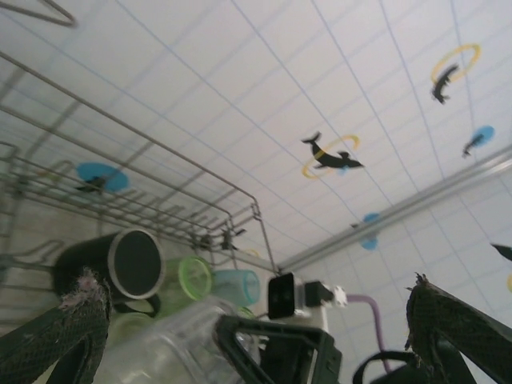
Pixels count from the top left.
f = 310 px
Input: how much left or right till im lined up with the black mug
Round it.
Output: 15 cm left
Input: how far forward must the claw go to be level with the teal cup @ (237, 287)
Round it.
Output: 30 cm
Input: Is the green cup @ (193, 276) positioned less than 74 cm from the arm's fingertips? (yes/no)
Output: Yes
Input: Along the gripper's pointing direction, how far is the fingertip plane from the black mug? Round it.
Output: 19 cm
Input: Camera view: the teal cup @ (237, 287) left or right of the gripper?
Output: Left
